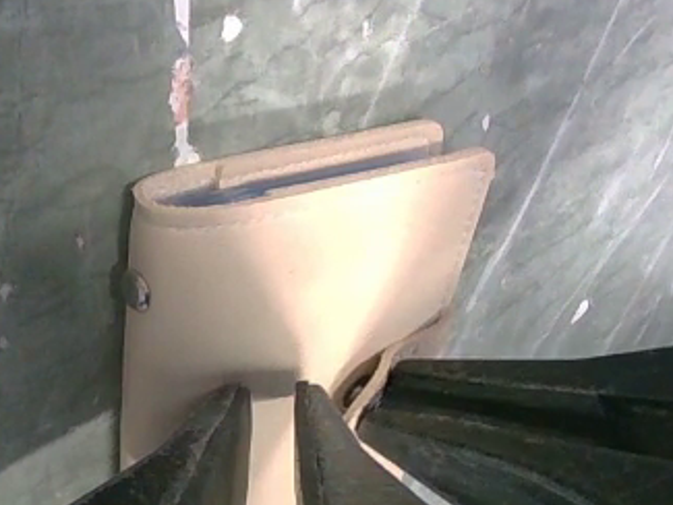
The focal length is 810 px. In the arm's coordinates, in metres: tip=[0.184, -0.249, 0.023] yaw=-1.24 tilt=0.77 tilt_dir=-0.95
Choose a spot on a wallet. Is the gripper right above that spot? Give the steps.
Wallet: pixel (293, 263)
Where the gripper would land: (290, 391)
Offset right in the image: about 0.002 m
Offset up in the image: about 0.028 m
Image right, in the arm's axes = (cos(yaw), sin(yaw)) = (cos(-1.24), sin(-1.24)) = (0.325, -0.946)
Image up, in the arm's axes = (-sin(yaw), cos(yaw)) = (0.946, 0.325)
Move = offset right * image right + offset up * image up = 0.002 * (0.325, -0.946) + 0.028 * (0.946, 0.325) = (0.027, 0.007) m
New position = tip + move = (0.184, -0.249) + (0.027, 0.007) = (0.211, -0.242) m
Distance to move = sqrt(0.027^2 + 0.007^2) = 0.028 m
Lined up (within 0.02 m)? 0.028 >= 0.02, so no
